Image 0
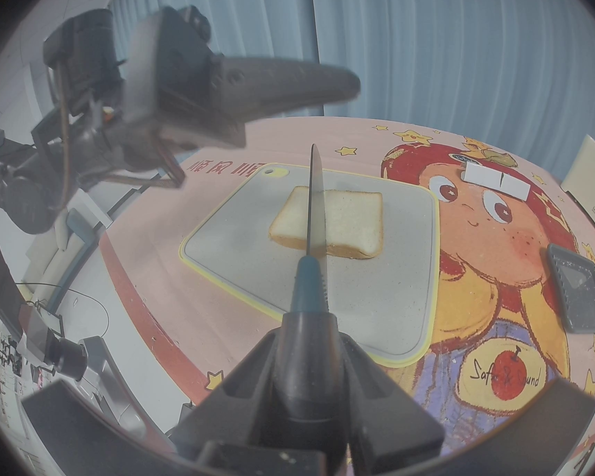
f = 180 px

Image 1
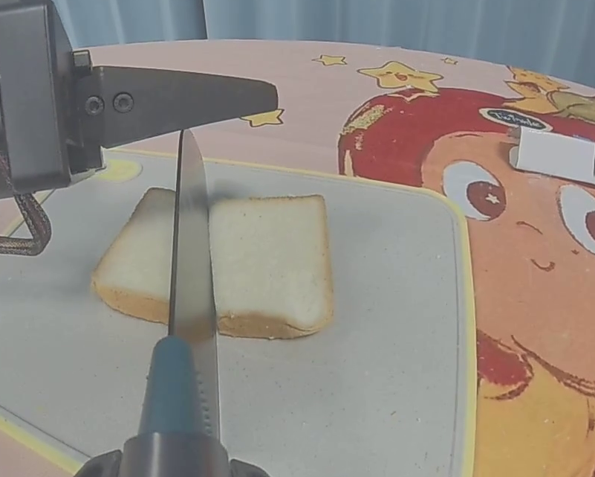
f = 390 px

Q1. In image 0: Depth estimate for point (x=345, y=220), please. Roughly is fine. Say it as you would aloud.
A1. Sixteen centimetres

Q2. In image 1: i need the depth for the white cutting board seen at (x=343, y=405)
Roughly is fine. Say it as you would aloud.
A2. Fourteen centimetres

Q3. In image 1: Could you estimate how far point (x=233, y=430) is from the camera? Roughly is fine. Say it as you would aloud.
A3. Thirteen centimetres

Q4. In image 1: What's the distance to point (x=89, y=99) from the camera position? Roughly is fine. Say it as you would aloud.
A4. Eleven centimetres

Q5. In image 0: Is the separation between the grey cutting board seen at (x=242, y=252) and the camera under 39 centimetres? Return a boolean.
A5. True

